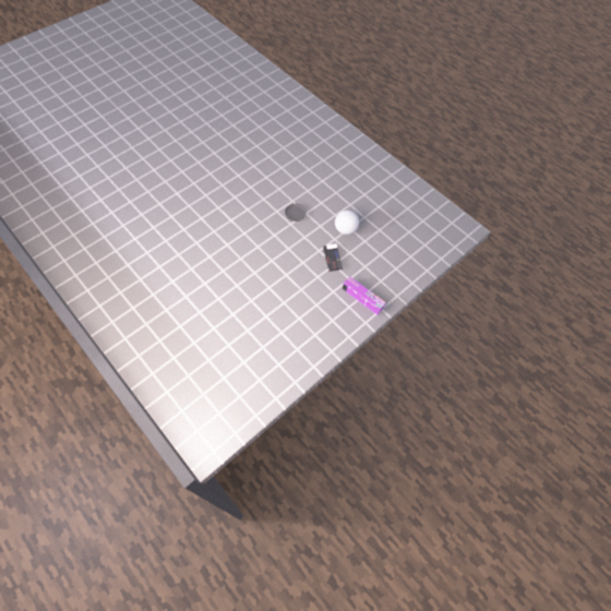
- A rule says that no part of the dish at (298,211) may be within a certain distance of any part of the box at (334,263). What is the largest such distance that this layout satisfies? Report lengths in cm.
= 9.4
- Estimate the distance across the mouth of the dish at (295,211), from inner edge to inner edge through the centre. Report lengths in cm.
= 5.2
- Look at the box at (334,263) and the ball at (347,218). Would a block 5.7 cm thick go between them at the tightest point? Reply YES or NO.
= NO
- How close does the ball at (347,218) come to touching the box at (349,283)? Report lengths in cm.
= 12.4
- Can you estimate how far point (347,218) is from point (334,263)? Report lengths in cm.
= 11.1
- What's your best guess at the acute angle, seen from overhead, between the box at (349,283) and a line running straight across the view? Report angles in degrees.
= 40
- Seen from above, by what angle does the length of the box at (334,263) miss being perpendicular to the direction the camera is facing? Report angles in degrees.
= 79
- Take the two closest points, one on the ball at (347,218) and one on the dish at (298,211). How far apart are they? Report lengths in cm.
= 7.9
